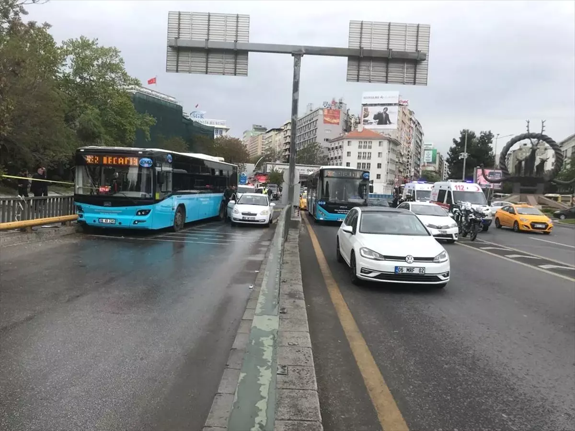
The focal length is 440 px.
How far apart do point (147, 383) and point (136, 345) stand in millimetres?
997

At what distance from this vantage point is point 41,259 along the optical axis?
31.0 feet

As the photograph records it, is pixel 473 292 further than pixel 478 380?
Yes

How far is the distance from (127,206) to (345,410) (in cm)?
1156

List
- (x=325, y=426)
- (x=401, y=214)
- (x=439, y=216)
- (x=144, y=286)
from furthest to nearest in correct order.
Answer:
(x=439, y=216)
(x=401, y=214)
(x=144, y=286)
(x=325, y=426)

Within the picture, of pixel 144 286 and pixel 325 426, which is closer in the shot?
pixel 325 426

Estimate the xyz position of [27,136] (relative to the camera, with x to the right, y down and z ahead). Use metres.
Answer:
(-15.07, -4.60, 25.62)

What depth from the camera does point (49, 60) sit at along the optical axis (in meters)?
31.5

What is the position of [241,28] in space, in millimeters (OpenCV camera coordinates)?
(-1640, -6654, 15680)

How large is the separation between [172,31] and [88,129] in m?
23.0

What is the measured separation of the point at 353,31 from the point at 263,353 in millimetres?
15066

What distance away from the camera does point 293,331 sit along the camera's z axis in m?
4.85

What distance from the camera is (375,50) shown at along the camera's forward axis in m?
15.5

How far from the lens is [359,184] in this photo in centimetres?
2272

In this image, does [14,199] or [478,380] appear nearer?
[478,380]

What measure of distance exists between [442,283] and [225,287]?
12.6ft

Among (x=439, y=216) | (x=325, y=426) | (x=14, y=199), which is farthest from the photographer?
(x=439, y=216)

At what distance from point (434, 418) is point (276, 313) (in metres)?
1.45

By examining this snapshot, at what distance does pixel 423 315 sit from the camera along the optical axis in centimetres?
630

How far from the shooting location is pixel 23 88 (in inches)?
864

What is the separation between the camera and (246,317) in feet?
19.1

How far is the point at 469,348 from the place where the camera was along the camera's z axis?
197 inches

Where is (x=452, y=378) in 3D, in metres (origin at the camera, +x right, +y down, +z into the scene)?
(1.55, 1.53, 4.15)
